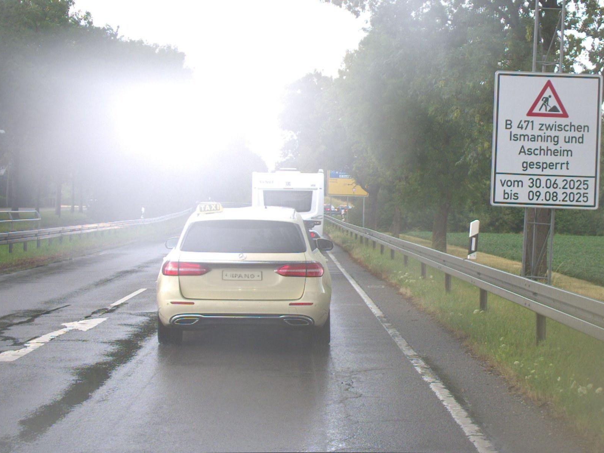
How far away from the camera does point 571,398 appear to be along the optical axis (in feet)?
31.2

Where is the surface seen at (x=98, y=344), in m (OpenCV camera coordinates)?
(-2.23, 1.28, 14.22)

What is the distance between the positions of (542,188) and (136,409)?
1550 cm

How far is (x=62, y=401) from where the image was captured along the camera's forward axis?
9997 mm

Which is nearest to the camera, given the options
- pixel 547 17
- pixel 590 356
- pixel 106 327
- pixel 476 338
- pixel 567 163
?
pixel 590 356

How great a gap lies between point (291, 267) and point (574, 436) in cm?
475

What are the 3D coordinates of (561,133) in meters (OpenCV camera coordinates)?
(4.82, -1.72, 24.00)

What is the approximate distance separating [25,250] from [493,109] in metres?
15.4

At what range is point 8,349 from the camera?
1345 centimetres

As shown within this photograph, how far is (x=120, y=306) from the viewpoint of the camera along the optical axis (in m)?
19.2

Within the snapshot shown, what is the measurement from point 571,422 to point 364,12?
25.0 metres

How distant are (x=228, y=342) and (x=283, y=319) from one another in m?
0.60

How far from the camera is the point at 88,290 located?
22.7 metres

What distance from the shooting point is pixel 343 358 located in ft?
42.4

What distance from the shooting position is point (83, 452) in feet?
26.6

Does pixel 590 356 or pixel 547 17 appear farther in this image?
pixel 547 17

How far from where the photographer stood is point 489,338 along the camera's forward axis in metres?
13.8

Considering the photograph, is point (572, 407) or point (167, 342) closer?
point (572, 407)

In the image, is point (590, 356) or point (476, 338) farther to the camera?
point (476, 338)

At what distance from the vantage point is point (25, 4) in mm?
68918

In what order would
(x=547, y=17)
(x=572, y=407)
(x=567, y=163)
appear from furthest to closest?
(x=547, y=17), (x=567, y=163), (x=572, y=407)

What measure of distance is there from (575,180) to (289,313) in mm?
12514

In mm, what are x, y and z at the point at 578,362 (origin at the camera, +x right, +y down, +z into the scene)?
(2542, 1240, 11869)
